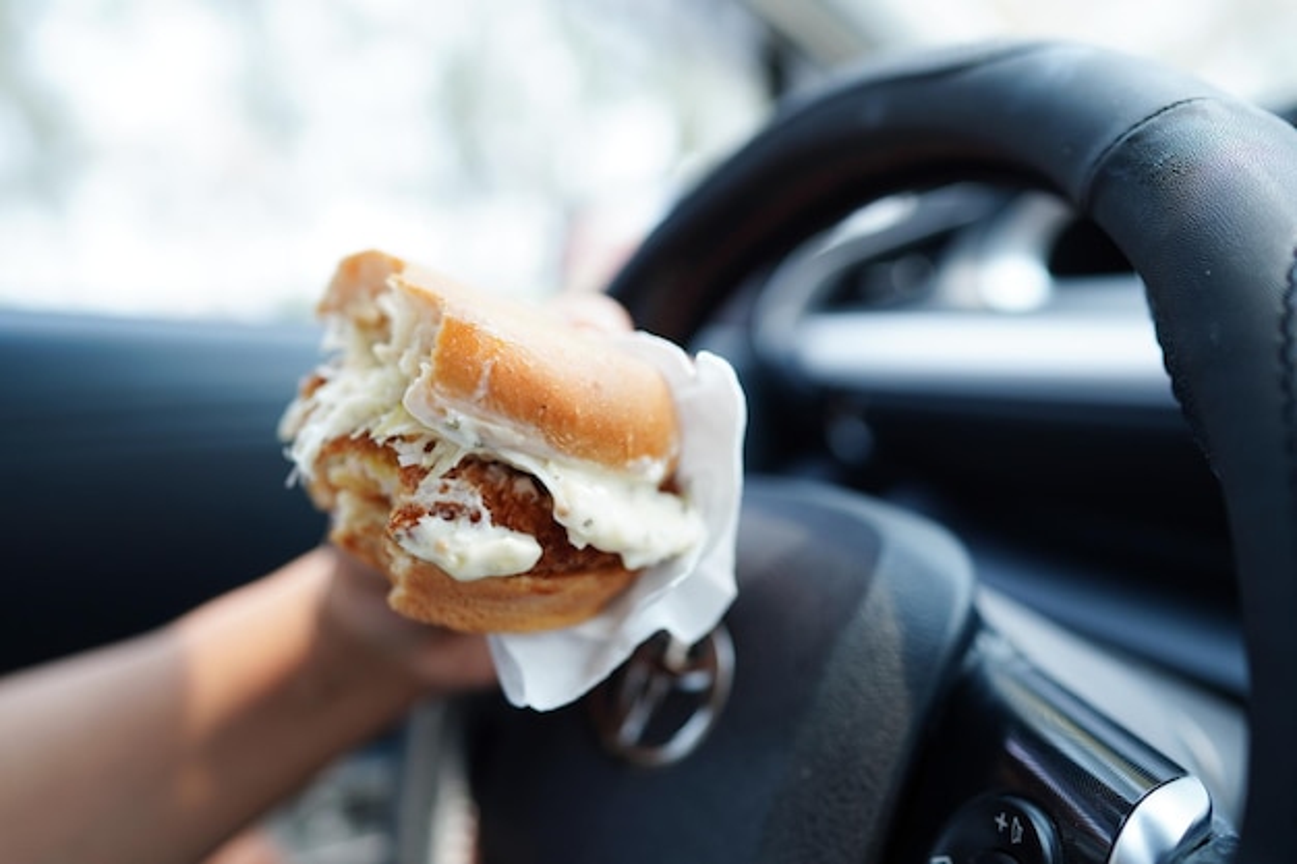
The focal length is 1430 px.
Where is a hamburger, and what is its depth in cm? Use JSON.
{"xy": [487, 450], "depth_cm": 34.0}
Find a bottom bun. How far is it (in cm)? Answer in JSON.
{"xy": [475, 595], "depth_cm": 35.4}
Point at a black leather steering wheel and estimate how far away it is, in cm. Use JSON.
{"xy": [885, 572], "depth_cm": 42.1}
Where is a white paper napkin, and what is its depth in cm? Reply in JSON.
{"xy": [672, 581], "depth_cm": 37.1}
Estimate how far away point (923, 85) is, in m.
0.401
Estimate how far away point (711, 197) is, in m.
0.491
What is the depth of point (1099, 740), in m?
0.355
